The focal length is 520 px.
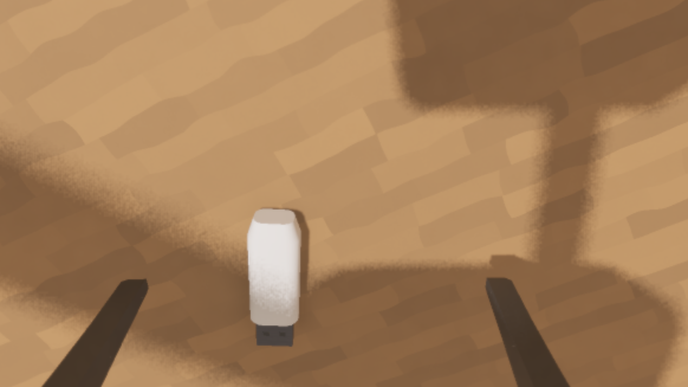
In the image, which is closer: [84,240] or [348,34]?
[348,34]

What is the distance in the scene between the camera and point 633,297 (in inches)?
6.87

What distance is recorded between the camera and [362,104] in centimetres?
13.9

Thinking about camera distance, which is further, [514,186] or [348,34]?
[514,186]

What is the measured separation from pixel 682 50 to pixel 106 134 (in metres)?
0.15

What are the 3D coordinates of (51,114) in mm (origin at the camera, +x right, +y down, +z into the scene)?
(-78, -21, 140)

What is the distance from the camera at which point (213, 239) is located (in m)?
0.16

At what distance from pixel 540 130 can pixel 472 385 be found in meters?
0.10

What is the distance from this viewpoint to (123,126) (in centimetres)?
14.2

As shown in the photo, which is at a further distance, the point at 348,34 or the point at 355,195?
the point at 355,195

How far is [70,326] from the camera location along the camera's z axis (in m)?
0.18

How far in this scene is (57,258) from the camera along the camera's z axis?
164 millimetres

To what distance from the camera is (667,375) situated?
0.638 feet

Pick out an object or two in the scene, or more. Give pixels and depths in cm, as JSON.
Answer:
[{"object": "USB stick", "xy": [274, 275], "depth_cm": 15.5}]

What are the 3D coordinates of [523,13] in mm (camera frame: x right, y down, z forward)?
(44, -44, 127)

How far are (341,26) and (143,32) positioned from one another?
48 millimetres

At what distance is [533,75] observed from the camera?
135mm

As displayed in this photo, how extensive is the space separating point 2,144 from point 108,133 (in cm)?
3.0
